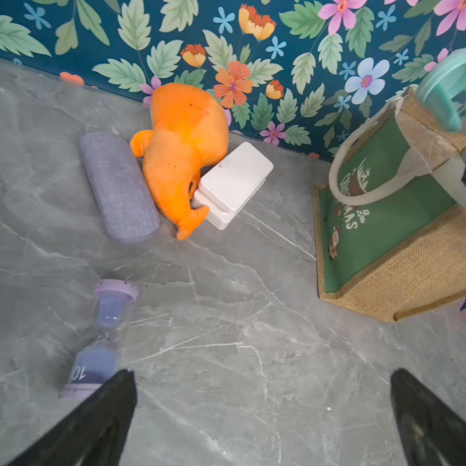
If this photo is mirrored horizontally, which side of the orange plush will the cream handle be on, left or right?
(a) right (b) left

b

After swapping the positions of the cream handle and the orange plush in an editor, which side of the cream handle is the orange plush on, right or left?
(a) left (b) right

b

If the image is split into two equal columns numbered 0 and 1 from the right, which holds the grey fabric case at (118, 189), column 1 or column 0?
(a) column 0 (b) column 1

b

